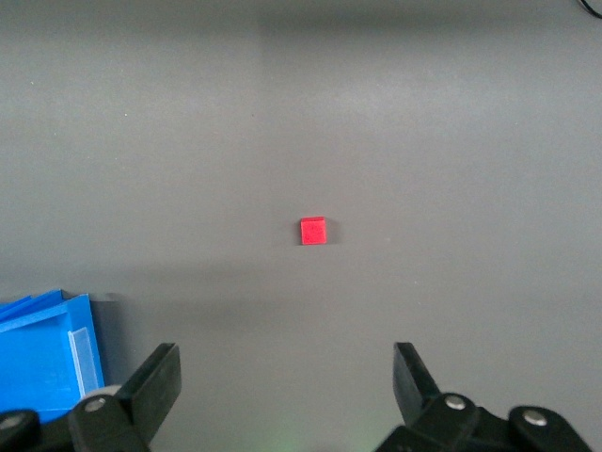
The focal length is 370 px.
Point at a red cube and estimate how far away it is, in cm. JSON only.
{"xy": [312, 226], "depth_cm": 56.0}
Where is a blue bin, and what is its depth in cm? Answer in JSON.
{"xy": [49, 347], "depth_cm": 64.1}
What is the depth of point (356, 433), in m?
0.665
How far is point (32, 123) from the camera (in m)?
0.566
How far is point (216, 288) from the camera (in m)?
0.615
